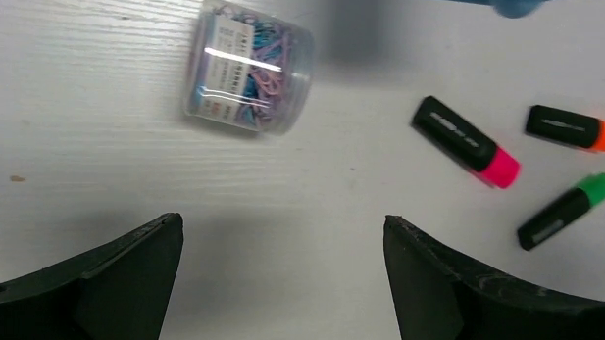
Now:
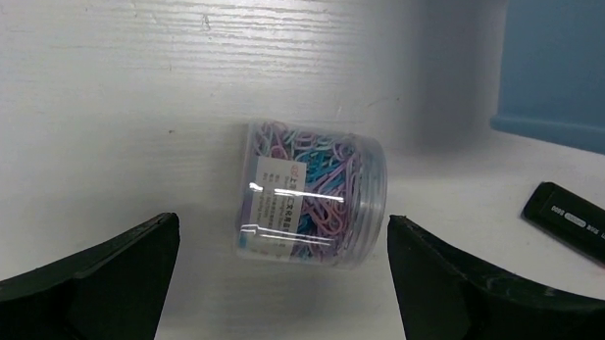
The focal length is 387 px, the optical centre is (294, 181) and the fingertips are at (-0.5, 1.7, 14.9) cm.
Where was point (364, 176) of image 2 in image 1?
[296, 51]
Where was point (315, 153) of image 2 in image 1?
[259, 28]
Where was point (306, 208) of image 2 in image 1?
[252, 70]
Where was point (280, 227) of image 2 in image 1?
[229, 89]
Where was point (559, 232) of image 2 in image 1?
[437, 135]
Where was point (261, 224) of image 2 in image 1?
[214, 85]
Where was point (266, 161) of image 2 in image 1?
[222, 19]
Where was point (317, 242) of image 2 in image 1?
[257, 104]
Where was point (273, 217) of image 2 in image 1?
[224, 77]
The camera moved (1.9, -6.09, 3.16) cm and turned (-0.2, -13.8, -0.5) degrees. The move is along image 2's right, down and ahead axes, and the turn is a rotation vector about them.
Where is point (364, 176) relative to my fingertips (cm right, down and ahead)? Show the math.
Match in image 1: (296, 51)
Lens distortion: small
Corrected for the turn = (296, 51) rotated by (0.2, 13.8, 0.5) degrees = (392, 46)
Disparity in y = 46 - 176 = -130 px
Pixels from centre = 46 - 181 = -135 px
Depth = (focal length * move down - pixels from centre * move ahead) / disparity = (387 * (-6.09) - (-135) * 3.16) / (-130) = (-2356.83 - (-426.6)) / (-130) = -1930.23 / (-130) = 14.8 cm
Right of the camera = (x - centre x) * depth / focal length = (364 - 294) * 14.8 / 387 = 2.7 cm
Down from the camera = (y - centre y) * depth / focal length = (176 - 181) * 14.8 / 387 = -0.2 cm
Offset = (right, down, depth) - fingertips = (2.7, -0.2, 14.8) - (-0.5, 1.7, 14.9) = (3.2, -1.9, -0.1) cm
Would closing now pinch that exact spot? maybe
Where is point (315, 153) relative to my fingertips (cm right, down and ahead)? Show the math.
Match in image 1: (259, 28)
Lens distortion: small
Corrected for the turn = (259, 28) rotated by (0.2, 13.8, 0.5) degrees = (354, 25)
Disparity in y = 25 - 153 = -128 px
Pixels from centre = 25 - 181 = -156 px
Depth = (focal length * move down - pixels from centre * move ahead) / disparity = (387 * (-6.09) - (-156) * 3.16) / (-128) = (-2356.83 - (-492.96)) / (-128) = -1863.87 / (-128) = 14.6 cm
Right of the camera = (x - centre x) * depth / focal length = (315 - 294) * 14.6 / 387 = 0.8 cm
Down from the camera = (y - centre y) * depth / focal length = (153 - 181) * 14.6 / 387 = -1.1 cm
Offset = (right, down, depth) - fingertips = (0.8, -1.1, 14.6) - (-0.5, 1.7, 14.9) = (1.3, -2.8, -0.3) cm
Would closing now pinch that exact spot? no
